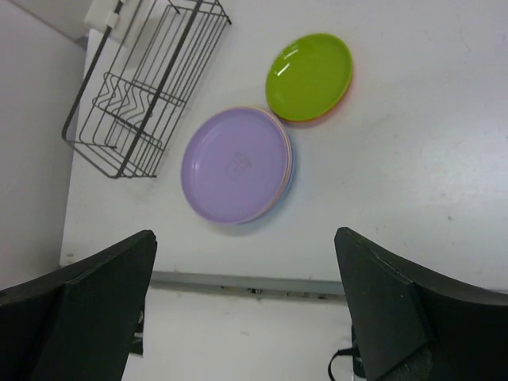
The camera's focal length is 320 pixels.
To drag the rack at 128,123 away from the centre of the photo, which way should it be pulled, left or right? Left
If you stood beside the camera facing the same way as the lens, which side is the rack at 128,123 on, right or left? Left
